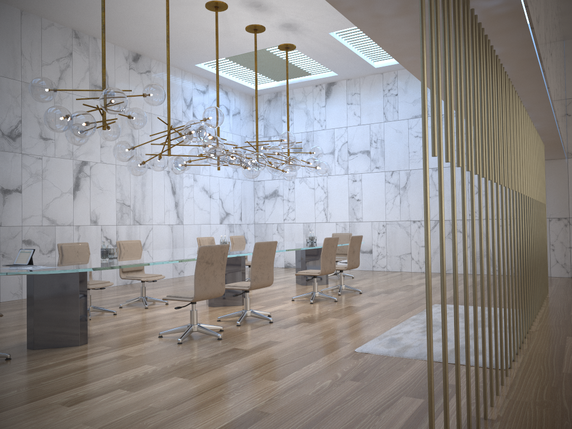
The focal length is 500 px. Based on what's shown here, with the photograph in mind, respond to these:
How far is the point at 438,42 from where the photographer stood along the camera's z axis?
219cm

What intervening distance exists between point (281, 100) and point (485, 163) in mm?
11326

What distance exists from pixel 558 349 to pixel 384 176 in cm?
821

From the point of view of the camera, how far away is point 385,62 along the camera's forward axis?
12.0 m

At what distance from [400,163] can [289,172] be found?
15.0 feet

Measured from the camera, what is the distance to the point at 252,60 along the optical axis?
11.7m

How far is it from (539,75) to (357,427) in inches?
138

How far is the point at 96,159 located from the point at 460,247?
26.9 ft

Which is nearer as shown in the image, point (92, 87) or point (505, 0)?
point (505, 0)

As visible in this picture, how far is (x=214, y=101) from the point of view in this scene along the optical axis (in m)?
13.0

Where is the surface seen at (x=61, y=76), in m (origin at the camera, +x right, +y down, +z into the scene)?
(-4.18, -2.57, 9.21)

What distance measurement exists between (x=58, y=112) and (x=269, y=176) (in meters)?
9.29

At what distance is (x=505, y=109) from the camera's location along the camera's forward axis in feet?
13.3

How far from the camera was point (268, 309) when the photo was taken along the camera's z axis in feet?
23.0

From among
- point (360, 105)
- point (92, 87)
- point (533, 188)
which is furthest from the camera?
point (360, 105)

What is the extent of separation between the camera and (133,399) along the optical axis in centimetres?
342

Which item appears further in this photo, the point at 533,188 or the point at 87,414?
the point at 533,188

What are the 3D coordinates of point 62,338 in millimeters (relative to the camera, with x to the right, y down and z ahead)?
(-2243, 1246, 4966)

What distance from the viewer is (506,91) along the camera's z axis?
417 cm

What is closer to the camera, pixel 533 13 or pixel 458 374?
pixel 458 374

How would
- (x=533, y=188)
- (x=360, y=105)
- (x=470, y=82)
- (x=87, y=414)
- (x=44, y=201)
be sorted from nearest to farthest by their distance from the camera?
(x=470, y=82), (x=87, y=414), (x=533, y=188), (x=44, y=201), (x=360, y=105)

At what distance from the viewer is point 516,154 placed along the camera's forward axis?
4772 mm

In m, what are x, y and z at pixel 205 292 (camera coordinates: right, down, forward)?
(-0.84, 0.81, 5.17)
